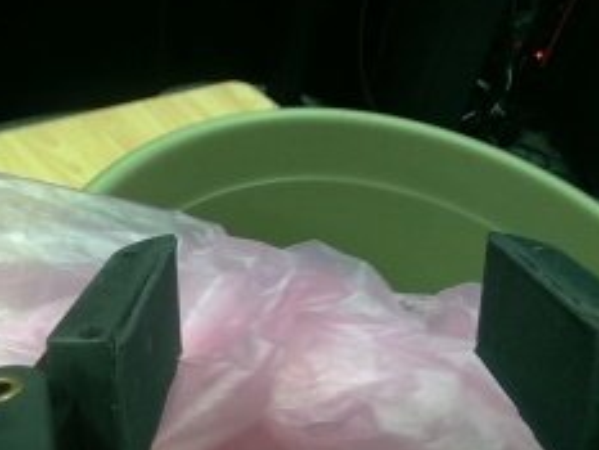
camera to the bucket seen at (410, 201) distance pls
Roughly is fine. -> Somewhere near 26 cm.
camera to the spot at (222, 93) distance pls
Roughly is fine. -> Somewhere near 66 cm.
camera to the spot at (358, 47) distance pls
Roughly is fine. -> Somewhere near 153 cm.
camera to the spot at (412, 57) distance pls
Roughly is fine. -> Somewhere near 154 cm.
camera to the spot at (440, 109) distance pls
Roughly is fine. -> Somewhere near 164 cm.
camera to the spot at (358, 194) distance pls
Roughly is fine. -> Somewhere near 26 cm.
